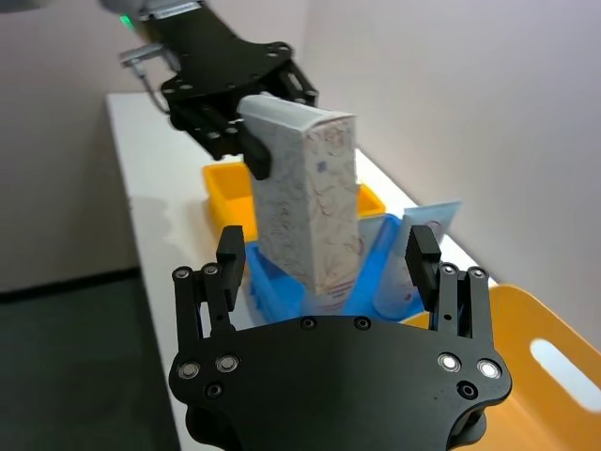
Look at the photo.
<question>Pixel column 334, row 334 and pixel column 144, row 199: distance in inches? Format: JSON</question>
<answer>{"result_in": 21.4}</answer>
<question>What's the 3D distance pixel column 437, row 314 to pixel column 318, row 35 in inches? Format: JSON</question>
<answer>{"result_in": 35.3}</answer>
<question>Depth estimate for pixel column 437, row 314, please. Report lengths in inches. Format: JSON</question>
<answer>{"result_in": 5.5}</answer>
<question>Kindly provide the distance between pixel column 95, row 337 and pixel column 161, row 151. Report lengths in inches. Format: JSON</question>
<answer>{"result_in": 28.9}</answer>
<question>For this image, determine the depth of pixel column 28, row 284. Report lengths in inches. Format: JSON</question>
<answer>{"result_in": 45.8}</answer>
<question>Let me know the depth of pixel column 95, row 337. Report lengths in inches. Format: JSON</question>
<answer>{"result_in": 44.3}</answer>
<question>Estimate the distance from the camera to pixel column 334, row 334. Report lengths in inches. Format: JSON</question>
<answer>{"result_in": 4.7}</answer>
